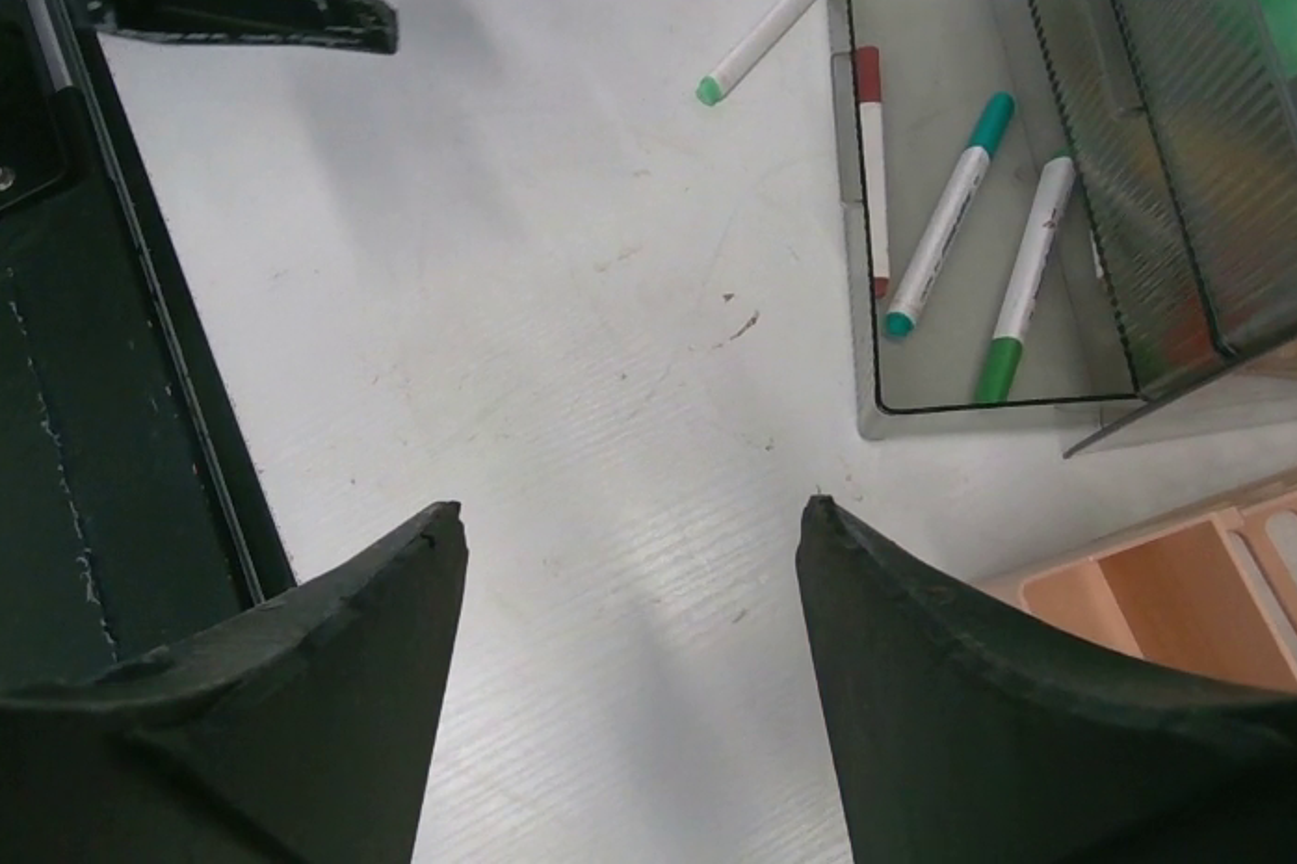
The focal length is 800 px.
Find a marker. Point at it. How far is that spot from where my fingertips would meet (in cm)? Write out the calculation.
Where the fingertips would meet: pixel (631, 521), depth ≈ 14.9 cm
Marker: pixel (974, 162), depth ≈ 35.6 cm
Ahead = object depth - fingertip depth = 35.6 - 14.9 = 20.7 cm
Right of the fingertips ≈ 15.1 cm
Down from the fingertips ≈ -13.5 cm
Total distance = √(ahead² + right² + down²) = √(20.7² + 15.1² + (-13.5)²) = 29.0 cm
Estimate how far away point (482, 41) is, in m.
0.419
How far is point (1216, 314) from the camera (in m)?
0.233
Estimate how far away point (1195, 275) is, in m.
0.238
